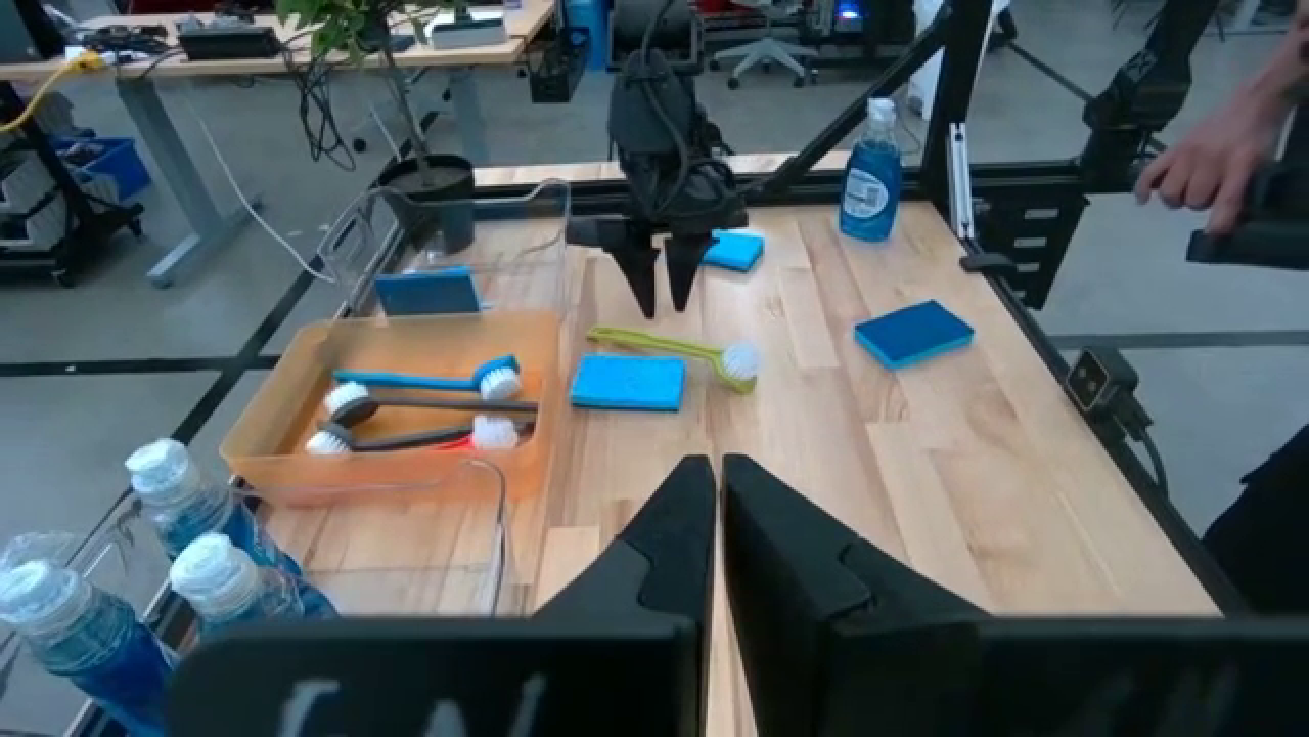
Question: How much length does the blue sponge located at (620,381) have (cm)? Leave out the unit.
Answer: 10.2

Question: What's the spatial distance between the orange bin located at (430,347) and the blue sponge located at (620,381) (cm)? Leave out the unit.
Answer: 20.4

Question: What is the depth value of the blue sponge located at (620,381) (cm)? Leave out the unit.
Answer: 63.4

